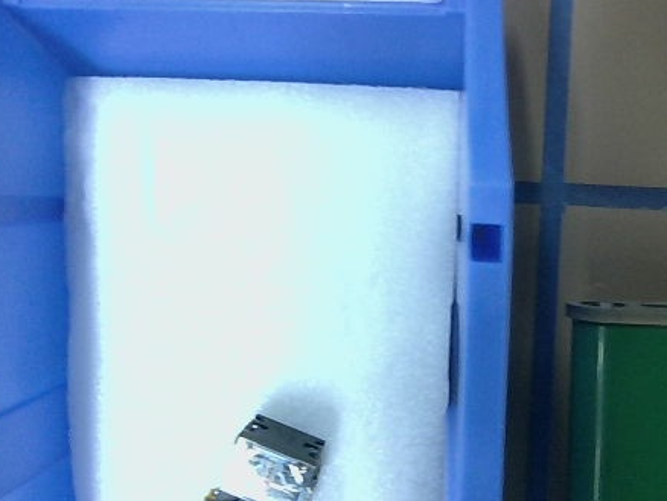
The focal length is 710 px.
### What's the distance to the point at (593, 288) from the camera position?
About 31.1cm

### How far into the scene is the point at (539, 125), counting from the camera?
About 31.0cm

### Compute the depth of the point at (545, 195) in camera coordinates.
About 31.2cm

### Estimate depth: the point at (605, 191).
About 30.8cm

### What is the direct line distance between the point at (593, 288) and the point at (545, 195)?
About 4.7cm

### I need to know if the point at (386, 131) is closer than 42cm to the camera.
Yes

